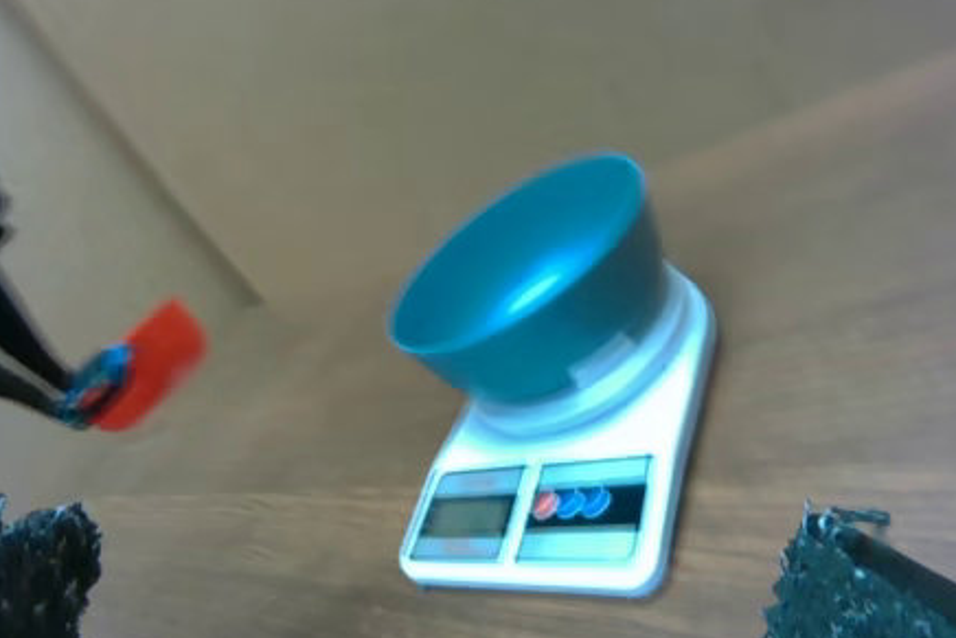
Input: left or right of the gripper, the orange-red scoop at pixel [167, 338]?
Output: Looks like left.
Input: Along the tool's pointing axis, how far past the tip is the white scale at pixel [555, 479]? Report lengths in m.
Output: Close to 0.216 m.
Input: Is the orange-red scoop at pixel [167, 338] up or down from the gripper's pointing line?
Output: Go down.
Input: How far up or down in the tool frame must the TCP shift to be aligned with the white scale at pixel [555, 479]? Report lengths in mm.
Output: Move 166 mm down.
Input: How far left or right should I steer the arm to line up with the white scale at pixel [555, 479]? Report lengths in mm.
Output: 54 mm right.
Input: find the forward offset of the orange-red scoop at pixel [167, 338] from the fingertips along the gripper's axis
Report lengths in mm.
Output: 190 mm ahead.
